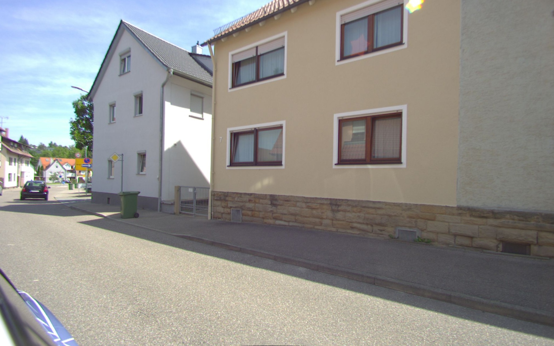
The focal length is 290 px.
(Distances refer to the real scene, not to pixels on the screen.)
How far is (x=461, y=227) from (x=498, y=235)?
61 centimetres

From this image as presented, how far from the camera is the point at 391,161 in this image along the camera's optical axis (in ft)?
23.4

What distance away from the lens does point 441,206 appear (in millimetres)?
6311

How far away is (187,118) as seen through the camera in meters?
14.6

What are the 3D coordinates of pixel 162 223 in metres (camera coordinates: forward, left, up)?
(11.02, 4.24, -1.92)

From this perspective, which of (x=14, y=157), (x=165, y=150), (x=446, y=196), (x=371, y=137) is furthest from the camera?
(x=14, y=157)

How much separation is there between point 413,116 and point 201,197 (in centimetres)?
1145

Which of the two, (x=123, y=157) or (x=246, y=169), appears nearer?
(x=246, y=169)

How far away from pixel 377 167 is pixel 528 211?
9.70ft

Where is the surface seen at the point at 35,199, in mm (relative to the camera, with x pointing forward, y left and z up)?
(22212, 18270, -2083)

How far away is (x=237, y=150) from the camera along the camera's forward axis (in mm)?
10906

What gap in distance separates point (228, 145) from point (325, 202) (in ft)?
14.8

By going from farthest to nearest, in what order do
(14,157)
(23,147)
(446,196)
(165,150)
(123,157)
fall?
(23,147), (14,157), (123,157), (165,150), (446,196)

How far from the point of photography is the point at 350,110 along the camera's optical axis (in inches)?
305

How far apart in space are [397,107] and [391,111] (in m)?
0.17

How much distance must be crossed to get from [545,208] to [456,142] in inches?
74.9

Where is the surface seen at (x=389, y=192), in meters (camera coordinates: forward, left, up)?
(7.05, -2.85, -0.50)

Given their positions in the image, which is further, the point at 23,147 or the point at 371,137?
the point at 23,147

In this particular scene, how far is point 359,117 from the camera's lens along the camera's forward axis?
7636 millimetres

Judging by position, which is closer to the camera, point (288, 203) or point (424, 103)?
point (424, 103)

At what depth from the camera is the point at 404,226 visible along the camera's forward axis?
669cm

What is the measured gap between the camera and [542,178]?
5.36m

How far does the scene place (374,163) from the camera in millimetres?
7401
